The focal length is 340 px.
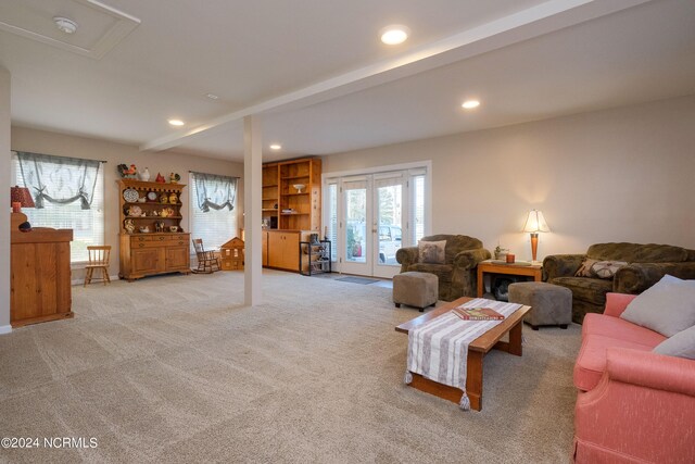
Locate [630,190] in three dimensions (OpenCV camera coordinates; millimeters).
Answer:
(3536, -516, 4305)

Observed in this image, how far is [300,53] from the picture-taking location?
119 inches

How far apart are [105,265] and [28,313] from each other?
259 centimetres

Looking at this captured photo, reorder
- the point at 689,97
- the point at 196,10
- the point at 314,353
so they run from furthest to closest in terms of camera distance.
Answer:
the point at 689,97 > the point at 314,353 > the point at 196,10

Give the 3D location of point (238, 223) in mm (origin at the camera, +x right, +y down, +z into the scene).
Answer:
(-2696, -215, 8508)

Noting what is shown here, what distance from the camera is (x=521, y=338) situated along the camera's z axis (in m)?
2.89

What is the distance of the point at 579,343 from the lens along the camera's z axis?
10.1 ft

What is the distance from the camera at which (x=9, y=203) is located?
3410 mm

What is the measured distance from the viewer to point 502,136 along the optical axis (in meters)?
5.27

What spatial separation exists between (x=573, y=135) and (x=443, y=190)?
198 centimetres

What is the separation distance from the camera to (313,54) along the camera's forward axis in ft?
9.97

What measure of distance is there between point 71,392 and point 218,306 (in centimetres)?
219

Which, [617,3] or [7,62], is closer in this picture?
[617,3]

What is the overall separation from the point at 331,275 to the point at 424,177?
108 inches

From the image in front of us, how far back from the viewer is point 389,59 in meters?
3.05

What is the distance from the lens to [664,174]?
4109mm

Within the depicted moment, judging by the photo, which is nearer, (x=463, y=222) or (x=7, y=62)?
(x=7, y=62)

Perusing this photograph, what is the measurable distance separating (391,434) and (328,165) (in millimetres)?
6338

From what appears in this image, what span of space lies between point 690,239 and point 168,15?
5694mm

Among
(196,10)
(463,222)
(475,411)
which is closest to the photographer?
(475,411)

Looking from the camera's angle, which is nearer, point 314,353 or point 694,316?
point 694,316

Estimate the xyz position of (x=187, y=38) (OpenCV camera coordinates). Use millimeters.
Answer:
(-1294, -1561, 2781)

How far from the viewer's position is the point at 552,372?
8.27 ft
